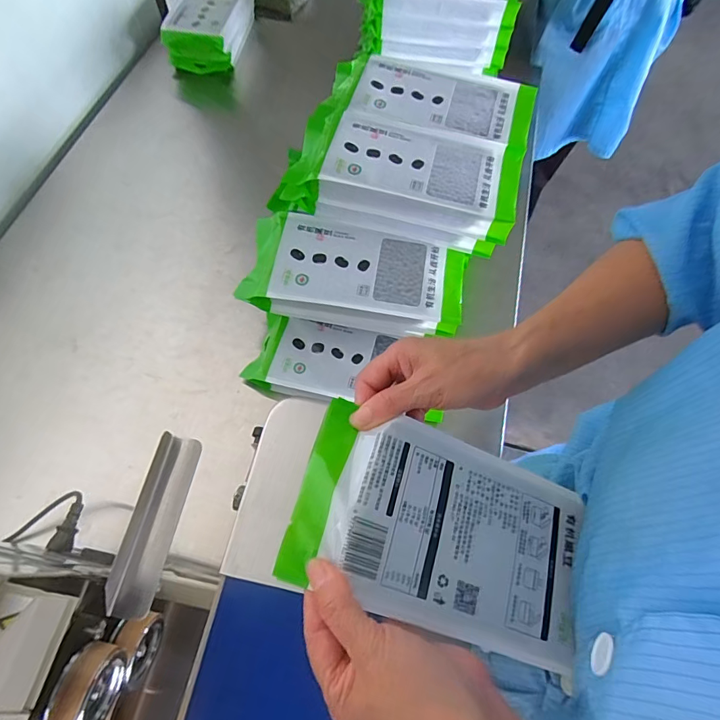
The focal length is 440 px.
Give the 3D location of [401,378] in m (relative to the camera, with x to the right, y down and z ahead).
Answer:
(0.030, 0.014, 0.320)

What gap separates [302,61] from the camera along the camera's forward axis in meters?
0.924

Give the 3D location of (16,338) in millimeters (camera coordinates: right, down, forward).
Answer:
(-490, -30, 628)

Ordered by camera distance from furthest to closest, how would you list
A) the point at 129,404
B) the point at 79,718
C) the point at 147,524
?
the point at 129,404 → the point at 147,524 → the point at 79,718

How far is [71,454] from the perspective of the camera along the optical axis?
0.553m

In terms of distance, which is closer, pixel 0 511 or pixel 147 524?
pixel 147 524

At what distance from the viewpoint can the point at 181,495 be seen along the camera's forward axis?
1.192 ft

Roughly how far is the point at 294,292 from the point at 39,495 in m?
0.390

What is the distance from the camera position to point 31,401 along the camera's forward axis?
58.4 centimetres

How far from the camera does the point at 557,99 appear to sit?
110.2cm

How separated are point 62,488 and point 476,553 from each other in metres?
0.497

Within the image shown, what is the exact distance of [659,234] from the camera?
1.032 feet

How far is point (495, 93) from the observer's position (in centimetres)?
58.2

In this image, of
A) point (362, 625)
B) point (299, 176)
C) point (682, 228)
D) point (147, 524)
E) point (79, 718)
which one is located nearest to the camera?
point (362, 625)

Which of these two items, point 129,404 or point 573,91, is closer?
point 129,404

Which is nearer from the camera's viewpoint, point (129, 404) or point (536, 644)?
point (536, 644)

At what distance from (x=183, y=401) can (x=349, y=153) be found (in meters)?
0.378

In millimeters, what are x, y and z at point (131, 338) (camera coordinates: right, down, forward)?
(-322, -30, 622)

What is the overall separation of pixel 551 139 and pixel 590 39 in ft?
0.773

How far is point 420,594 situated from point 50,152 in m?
0.888

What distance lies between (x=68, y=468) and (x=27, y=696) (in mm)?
375

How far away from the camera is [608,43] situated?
1012 mm

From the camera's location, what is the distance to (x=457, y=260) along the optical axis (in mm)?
562
